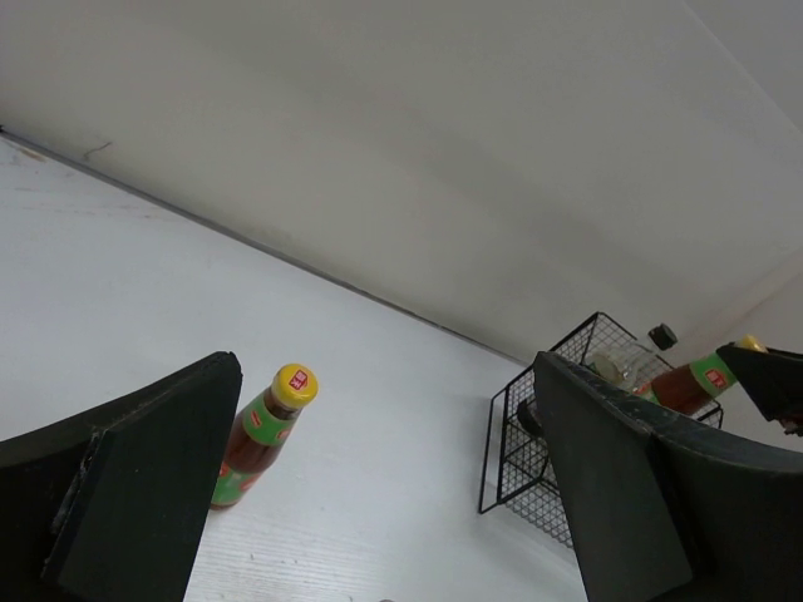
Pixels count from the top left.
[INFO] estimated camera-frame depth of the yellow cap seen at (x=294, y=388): 0.352 metres
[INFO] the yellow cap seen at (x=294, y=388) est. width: 0.032 metres
